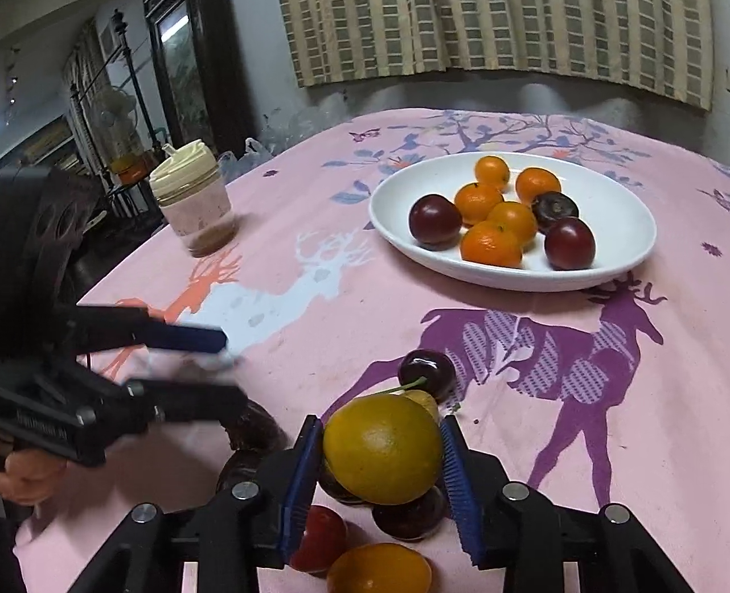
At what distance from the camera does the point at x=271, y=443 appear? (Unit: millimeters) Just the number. 160
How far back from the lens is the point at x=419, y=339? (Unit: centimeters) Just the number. 21.3
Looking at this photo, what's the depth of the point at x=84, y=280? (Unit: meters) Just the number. 2.394
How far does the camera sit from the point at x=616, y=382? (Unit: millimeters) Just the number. 154
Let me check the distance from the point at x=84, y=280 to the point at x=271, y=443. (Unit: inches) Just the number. 131.1
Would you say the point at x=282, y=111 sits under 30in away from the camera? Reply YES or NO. NO
